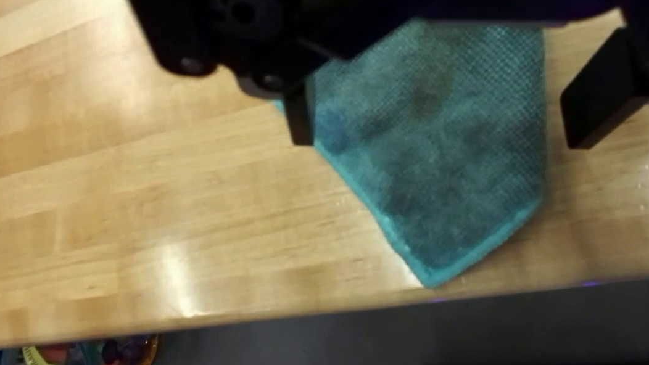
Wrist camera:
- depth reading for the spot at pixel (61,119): 0.262 m.
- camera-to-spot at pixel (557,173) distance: 0.175 m.
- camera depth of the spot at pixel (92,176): 0.251 m.
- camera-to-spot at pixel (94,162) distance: 0.252 m.
